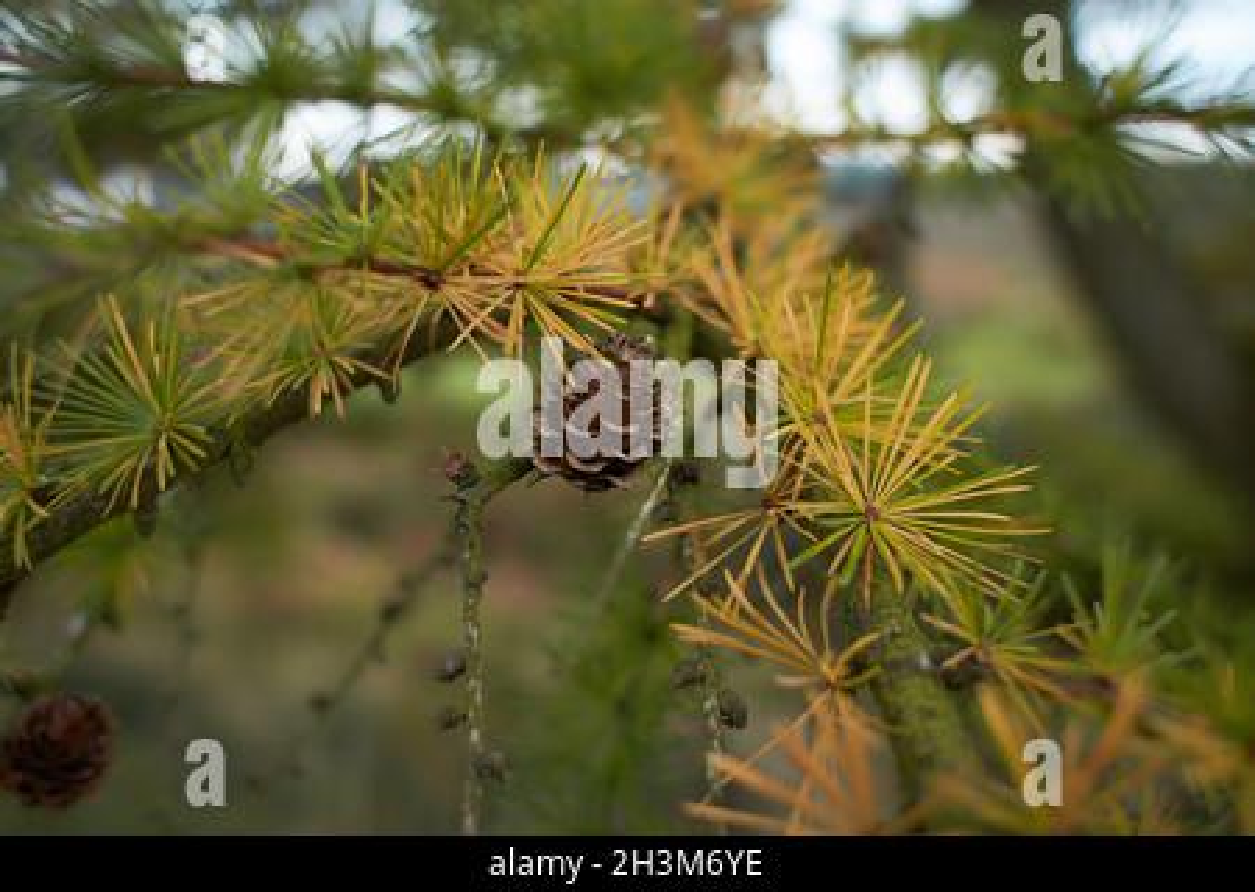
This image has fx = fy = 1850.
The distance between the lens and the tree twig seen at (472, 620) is 34.0 centimeters.
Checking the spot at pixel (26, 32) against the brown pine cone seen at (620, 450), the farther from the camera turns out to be the spot at pixel (26, 32).
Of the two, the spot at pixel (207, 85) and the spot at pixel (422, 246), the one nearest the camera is the spot at pixel (422, 246).
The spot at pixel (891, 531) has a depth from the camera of 36.4 centimeters.
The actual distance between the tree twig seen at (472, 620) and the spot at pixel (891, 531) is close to 8.5 centimeters.
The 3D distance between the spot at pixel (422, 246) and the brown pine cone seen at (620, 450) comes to 5.8 centimeters.
